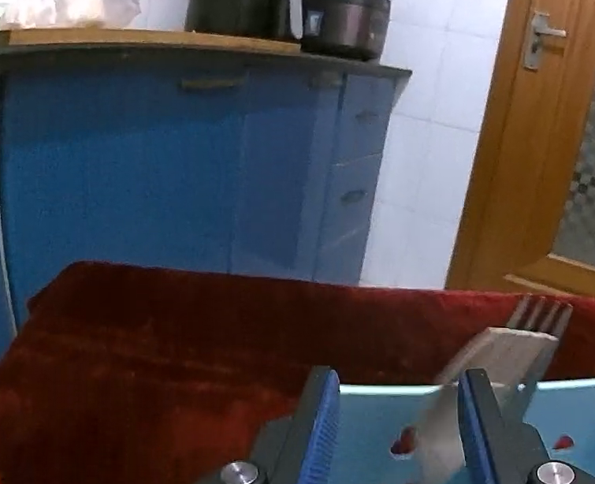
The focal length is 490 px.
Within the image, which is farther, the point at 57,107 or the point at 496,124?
the point at 496,124

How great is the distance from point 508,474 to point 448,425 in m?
0.074

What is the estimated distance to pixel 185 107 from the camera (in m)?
0.718

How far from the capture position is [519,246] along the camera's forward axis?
1.397 m

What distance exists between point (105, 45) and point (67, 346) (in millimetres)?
375

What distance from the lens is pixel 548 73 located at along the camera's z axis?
1214mm

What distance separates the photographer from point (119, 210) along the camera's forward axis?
663 millimetres

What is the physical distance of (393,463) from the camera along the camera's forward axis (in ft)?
0.504

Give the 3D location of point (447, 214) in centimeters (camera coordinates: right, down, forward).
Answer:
(47.4, -8.8, 149.8)

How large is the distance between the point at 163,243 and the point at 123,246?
0.088 m

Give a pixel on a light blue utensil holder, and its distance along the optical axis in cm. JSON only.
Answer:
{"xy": [580, 426], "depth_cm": 15.5}

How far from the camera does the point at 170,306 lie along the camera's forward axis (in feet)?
1.235

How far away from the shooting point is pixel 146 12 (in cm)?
113.5

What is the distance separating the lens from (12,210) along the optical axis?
19.83 inches

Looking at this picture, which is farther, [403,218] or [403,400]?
[403,218]

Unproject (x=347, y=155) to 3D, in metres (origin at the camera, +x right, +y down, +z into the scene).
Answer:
(0.132, -0.233, 1.300)

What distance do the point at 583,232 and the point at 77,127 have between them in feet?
4.461

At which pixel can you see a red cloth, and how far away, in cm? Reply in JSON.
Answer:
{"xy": [162, 363], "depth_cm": 30.9}

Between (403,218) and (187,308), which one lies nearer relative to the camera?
(187,308)
